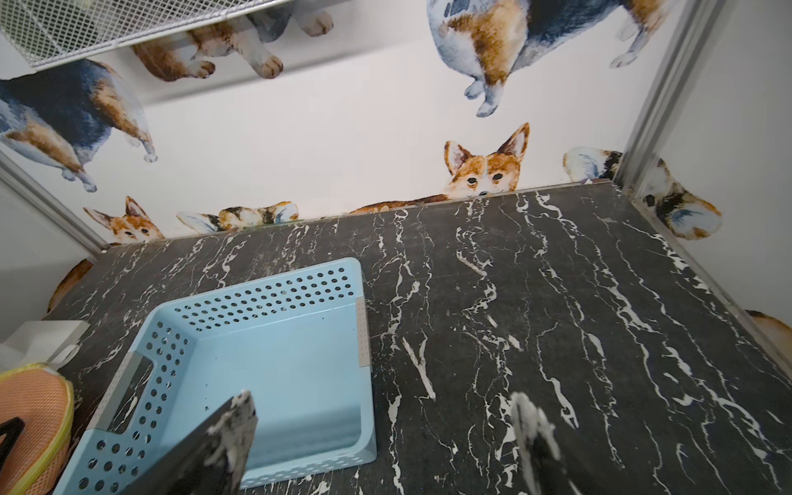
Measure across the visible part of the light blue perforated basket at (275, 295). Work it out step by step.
True span ≈ 29.8 cm
Edges: (95, 414), (369, 357)
Span in the image = √((369 - 95)² + (414 - 357)²) = 280 px
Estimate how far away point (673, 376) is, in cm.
28.6
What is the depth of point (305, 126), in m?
0.505
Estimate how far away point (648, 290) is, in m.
0.350
